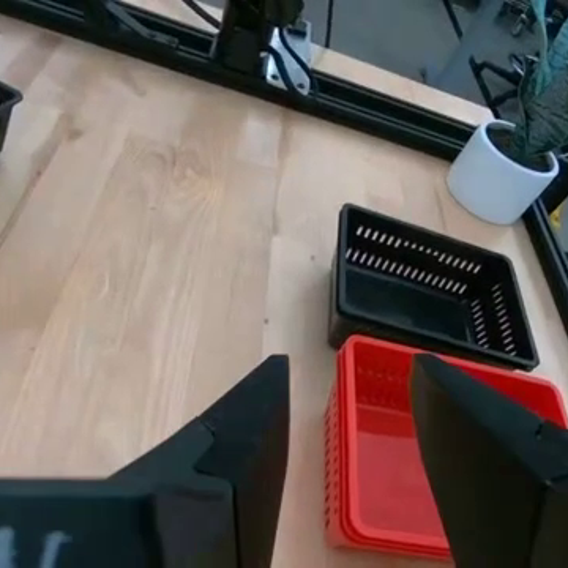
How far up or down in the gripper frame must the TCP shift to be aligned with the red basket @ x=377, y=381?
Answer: 11.5 cm down
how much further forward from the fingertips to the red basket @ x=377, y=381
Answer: 19.0 cm
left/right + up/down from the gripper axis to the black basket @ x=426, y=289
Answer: 10.1 cm right; 10.3 cm down
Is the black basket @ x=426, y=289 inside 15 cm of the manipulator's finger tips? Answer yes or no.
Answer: No
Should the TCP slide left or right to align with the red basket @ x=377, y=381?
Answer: Right
